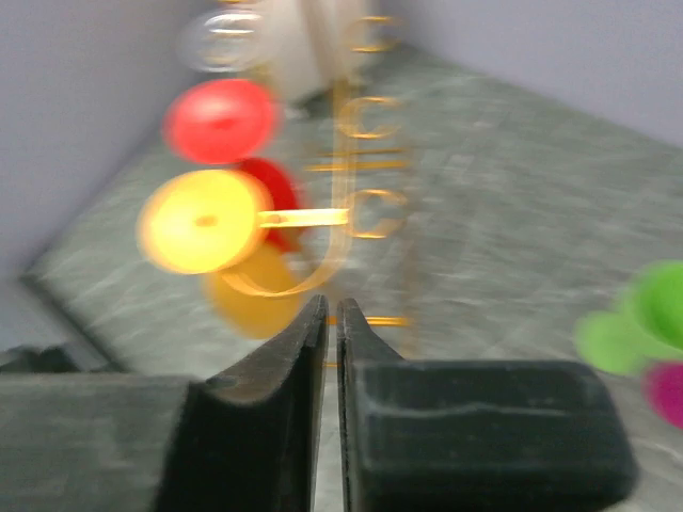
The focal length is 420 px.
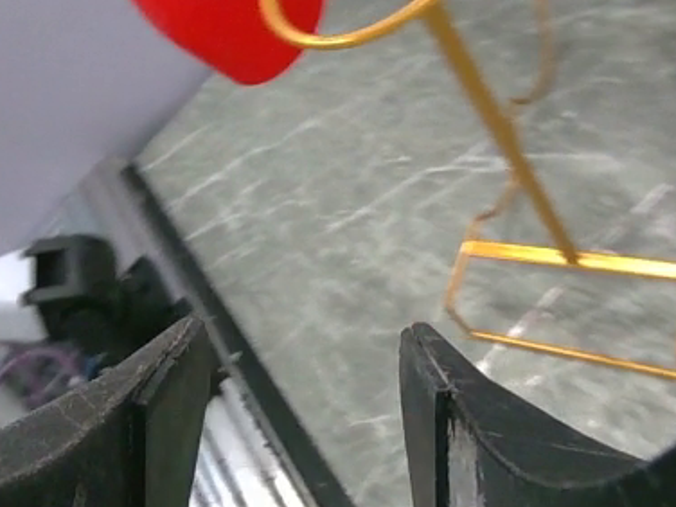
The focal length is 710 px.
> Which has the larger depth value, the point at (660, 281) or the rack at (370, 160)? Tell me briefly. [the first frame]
Probably the rack at (370, 160).
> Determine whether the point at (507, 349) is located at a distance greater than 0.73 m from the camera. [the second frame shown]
nope
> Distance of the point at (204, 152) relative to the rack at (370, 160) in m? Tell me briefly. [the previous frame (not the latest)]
It comes to 0.410 m.
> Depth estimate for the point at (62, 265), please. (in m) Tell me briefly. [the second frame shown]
Looks like 0.576 m.
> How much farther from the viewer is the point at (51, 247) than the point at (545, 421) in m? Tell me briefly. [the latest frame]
Just about 0.495 m.
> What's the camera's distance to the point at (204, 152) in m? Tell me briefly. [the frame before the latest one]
It's about 0.287 m away.
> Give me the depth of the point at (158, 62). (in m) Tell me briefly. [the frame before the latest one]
Depth: 0.743 m.
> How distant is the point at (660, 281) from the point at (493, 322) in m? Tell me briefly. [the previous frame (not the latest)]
It comes to 0.195 m.
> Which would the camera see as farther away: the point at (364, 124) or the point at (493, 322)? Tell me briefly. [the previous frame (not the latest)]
The point at (364, 124) is deeper.
